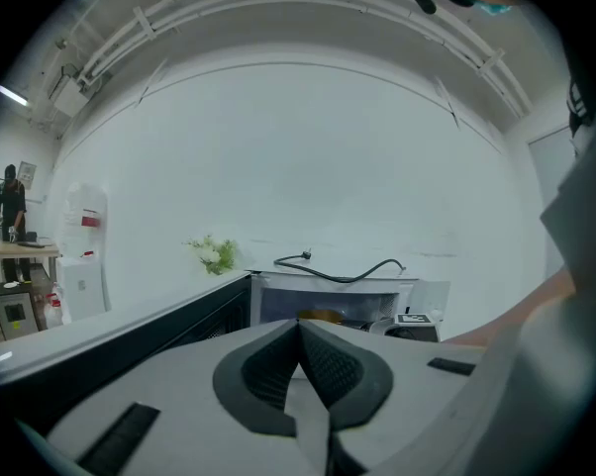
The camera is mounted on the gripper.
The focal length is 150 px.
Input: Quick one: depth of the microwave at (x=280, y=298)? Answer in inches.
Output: Approximately 21 inches.
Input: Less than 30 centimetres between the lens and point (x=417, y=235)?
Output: No.
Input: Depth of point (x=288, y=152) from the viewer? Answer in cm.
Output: Approximately 62 centimetres.
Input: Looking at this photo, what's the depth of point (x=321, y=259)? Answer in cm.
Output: Approximately 59 centimetres.
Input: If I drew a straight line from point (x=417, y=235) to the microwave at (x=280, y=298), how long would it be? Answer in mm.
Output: Approximately 685 millimetres.
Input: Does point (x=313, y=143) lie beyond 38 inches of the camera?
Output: No.
